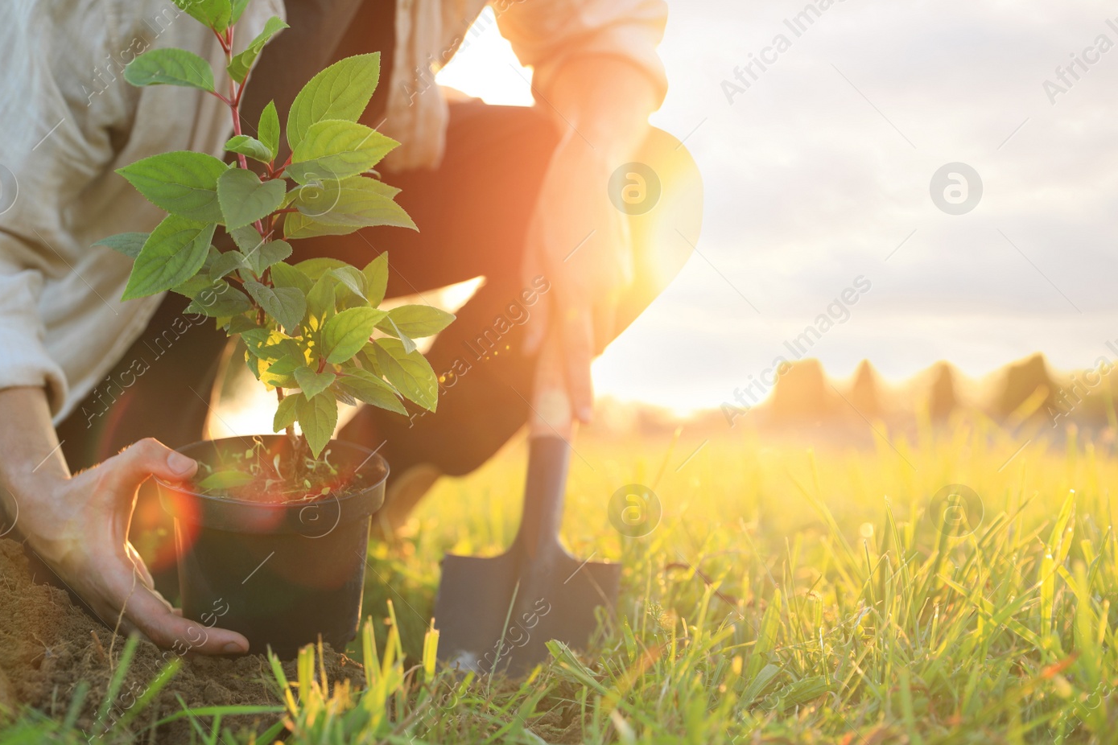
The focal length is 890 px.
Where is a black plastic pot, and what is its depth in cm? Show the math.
Position in the image: (276, 551)
Edges: (178, 564), (366, 541)
Size in pixels = √((366 − 178)² + (564 − 541)²) = 189 px
Physical size ≈ 15.0 cm
Depth = focal length × physical size ÷ size in pixels = 890 × 15.0 ÷ 189 = 70.6 cm
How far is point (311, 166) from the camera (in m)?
0.611
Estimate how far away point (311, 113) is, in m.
0.634
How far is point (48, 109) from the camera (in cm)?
82.2
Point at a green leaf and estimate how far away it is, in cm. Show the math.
Position in the image: (345, 210)
Edges: (286, 217), (403, 210)
Size in pixels = √((403 − 286)² + (217 − 210)²) = 117 px
Physical size ≈ 8.5 cm
Depth = focal length × physical size ÷ size in pixels = 890 × 8.5 ÷ 117 = 64.7 cm
